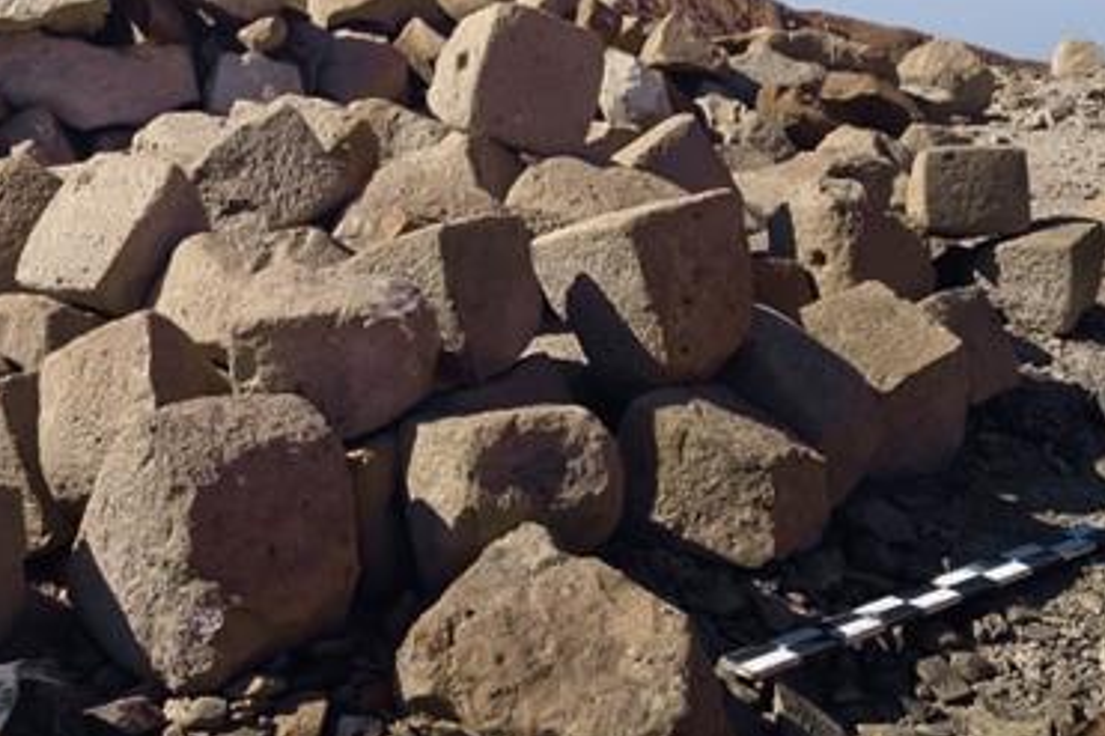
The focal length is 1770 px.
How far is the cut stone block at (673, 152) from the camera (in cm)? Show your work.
Edges: (625, 145), (733, 187)
True size ≈ 38.7 cm
Size in the image = √((733 − 625)² + (187 − 145)²) = 116 px
Depth = focal length × true size / size in the image = 1770 × 38.7 / 116 = 590.5 cm
